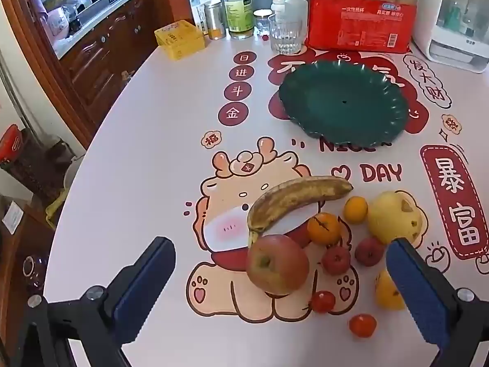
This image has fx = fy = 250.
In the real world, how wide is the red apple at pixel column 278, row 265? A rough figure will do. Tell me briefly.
Around 7 centimeters across.
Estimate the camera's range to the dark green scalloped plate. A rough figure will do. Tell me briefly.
It's about 45 centimeters away.
